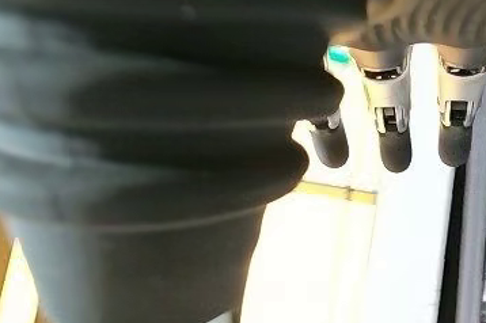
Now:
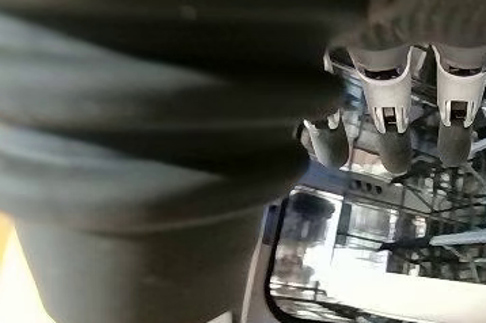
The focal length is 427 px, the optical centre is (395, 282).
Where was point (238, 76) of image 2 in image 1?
on the gripper
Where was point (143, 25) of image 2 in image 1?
on the gripper
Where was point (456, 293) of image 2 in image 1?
out of view
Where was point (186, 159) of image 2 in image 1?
on the gripper
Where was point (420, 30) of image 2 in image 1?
on the gripper
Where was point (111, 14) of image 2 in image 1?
on the gripper
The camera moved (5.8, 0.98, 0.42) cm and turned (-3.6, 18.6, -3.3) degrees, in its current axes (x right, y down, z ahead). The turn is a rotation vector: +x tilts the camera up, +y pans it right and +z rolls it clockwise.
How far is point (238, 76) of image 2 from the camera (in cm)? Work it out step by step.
In image 1: it moves with the camera, so can't triangulate
Depth: about 5.0 cm
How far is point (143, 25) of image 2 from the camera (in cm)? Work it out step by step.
In image 1: it moves with the camera, so can't triangulate
Depth: about 4.2 cm
